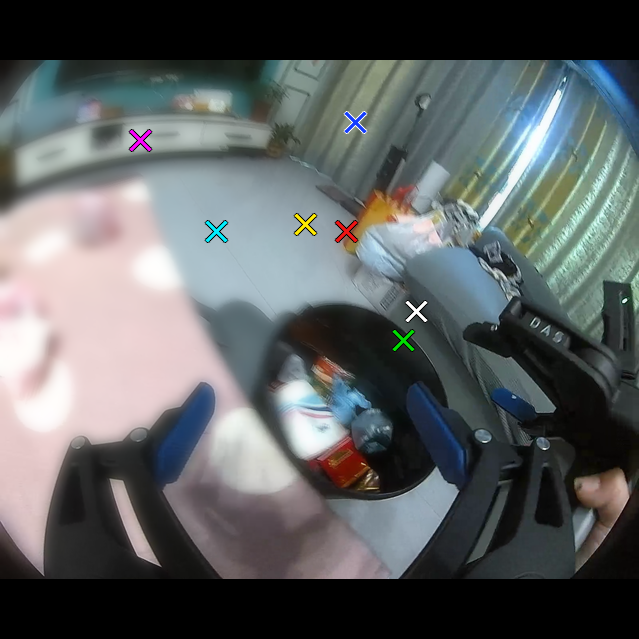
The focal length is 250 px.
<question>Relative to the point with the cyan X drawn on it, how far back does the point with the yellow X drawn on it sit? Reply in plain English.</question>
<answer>Depth difference is 32.9 centimeters.</answer>
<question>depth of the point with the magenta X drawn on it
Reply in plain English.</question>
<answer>It's roughly 99.7 centimeters from the lens.</answer>
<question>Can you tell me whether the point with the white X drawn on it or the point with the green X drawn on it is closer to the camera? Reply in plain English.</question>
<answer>That's the point with the green X drawn on it.</answer>
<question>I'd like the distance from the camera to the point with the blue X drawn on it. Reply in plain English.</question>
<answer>171.4 centimeters or so.</answer>
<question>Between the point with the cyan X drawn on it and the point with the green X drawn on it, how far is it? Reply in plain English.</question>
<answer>I'd say 94.3 centimeters.</answer>
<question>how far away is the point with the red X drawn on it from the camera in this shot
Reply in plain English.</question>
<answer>Roughly 145.3 centimeters from the viewpoint.</answer>
